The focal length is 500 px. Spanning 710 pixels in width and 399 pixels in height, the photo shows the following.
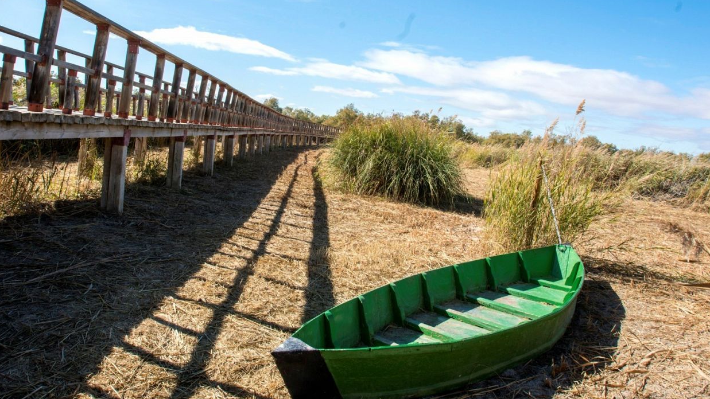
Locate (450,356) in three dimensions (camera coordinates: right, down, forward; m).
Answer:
(0.57, 0.93, 3.00)

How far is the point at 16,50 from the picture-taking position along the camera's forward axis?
13.6ft

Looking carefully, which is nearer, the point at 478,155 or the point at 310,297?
the point at 310,297

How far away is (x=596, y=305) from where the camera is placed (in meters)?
5.09

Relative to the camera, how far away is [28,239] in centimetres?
475

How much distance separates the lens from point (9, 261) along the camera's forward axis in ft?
13.9

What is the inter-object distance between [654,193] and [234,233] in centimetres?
1406

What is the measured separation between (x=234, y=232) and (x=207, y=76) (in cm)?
483

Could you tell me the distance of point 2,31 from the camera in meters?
4.92

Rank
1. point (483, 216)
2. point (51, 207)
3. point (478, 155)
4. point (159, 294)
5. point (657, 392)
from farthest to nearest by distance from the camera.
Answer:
point (478, 155) > point (483, 216) > point (51, 207) > point (159, 294) > point (657, 392)

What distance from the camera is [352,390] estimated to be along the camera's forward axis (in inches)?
113

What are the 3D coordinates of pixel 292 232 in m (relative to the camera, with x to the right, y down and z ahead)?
(-0.84, 0.44, 6.74)

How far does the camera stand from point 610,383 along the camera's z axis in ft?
11.7

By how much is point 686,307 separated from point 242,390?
4.45m

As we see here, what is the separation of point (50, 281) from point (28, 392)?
1.54 metres

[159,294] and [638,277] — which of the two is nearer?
[159,294]

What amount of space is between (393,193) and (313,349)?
771 centimetres

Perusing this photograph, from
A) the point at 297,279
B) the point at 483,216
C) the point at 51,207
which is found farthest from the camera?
the point at 483,216

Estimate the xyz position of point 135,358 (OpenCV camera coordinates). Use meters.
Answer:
(-1.37, 0.99, 3.18)

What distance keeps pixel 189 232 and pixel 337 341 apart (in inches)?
139

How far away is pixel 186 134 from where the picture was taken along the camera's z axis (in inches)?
343

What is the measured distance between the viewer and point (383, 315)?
12.4 feet

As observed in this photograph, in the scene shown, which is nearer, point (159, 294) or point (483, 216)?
point (159, 294)
